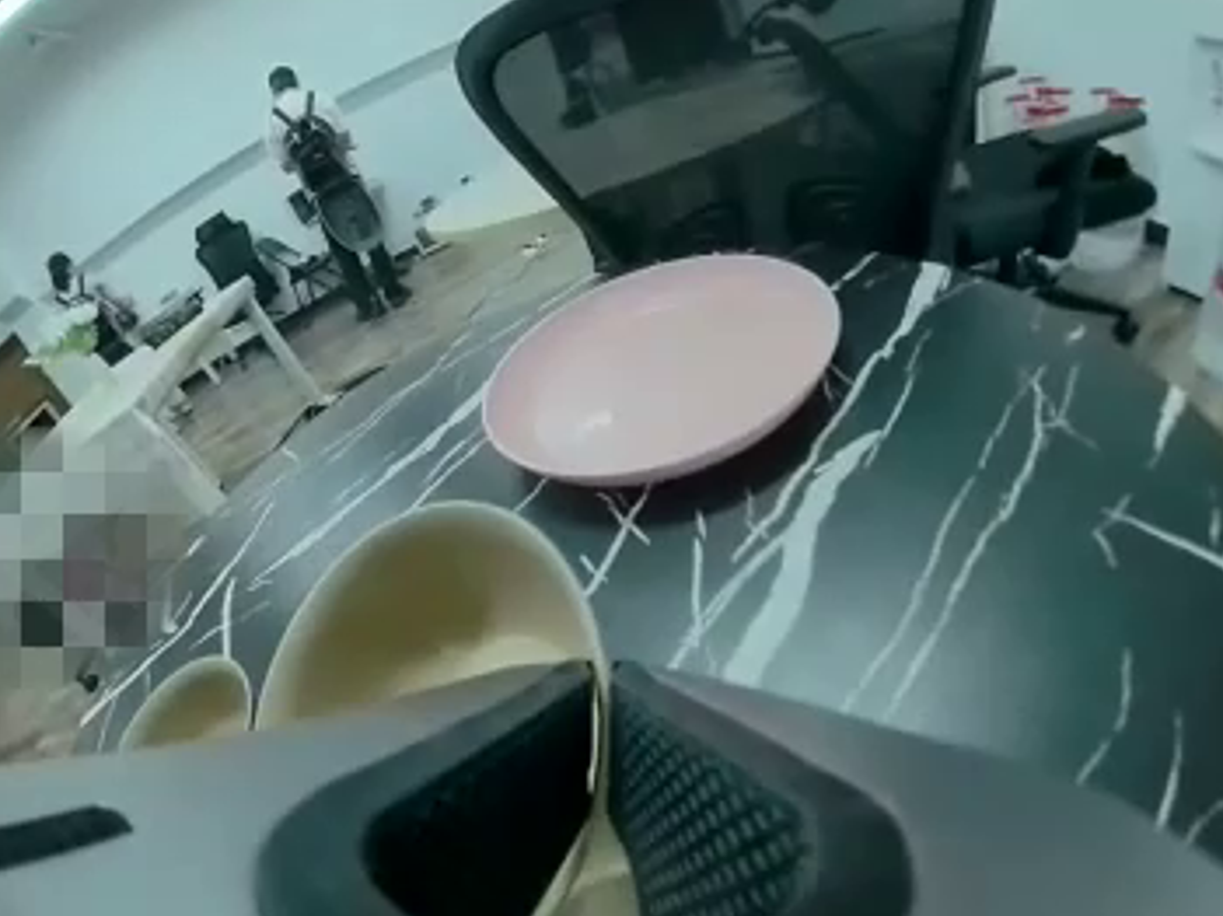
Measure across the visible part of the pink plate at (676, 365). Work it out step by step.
Actual span ~ 23.6 cm
Edge pixels: (487, 436), (835, 309)
Span in the image = sqrt((835 - 487)**2 + (436 - 309)**2) = 370 px
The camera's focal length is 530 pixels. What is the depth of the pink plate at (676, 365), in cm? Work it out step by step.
Distance from the camera = focal length * actual span / span in the image = 530 * 23.6 / 370 = 33.8 cm
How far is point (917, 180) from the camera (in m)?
0.493
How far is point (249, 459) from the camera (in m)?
2.426
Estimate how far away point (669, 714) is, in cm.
8.7
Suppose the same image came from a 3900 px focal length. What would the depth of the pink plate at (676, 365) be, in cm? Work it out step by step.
Distance from the camera = focal length * actual span / span in the image = 3900 * 23.6 / 370 = 248.8 cm
